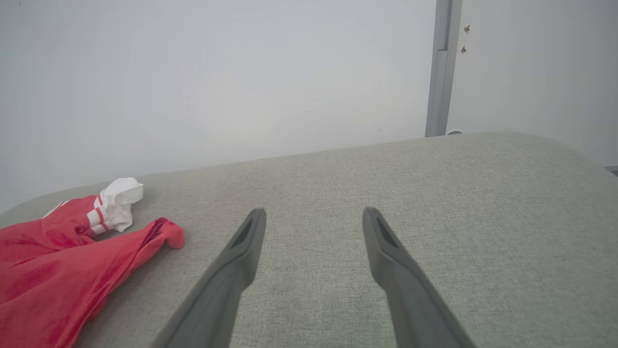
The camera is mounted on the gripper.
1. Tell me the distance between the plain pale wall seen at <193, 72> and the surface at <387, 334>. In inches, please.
21.4 in
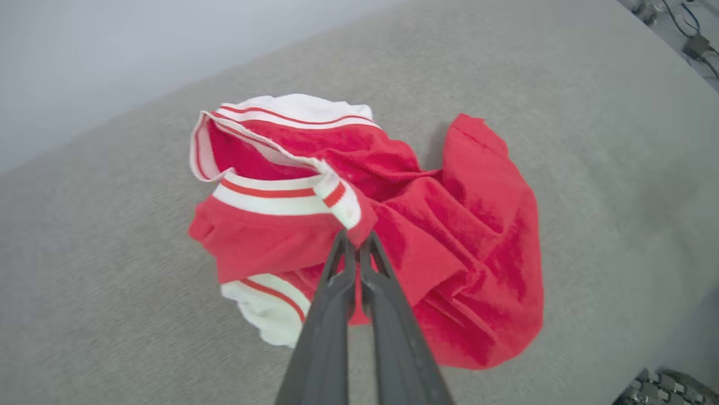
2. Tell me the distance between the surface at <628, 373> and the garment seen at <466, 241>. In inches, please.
9.3 in
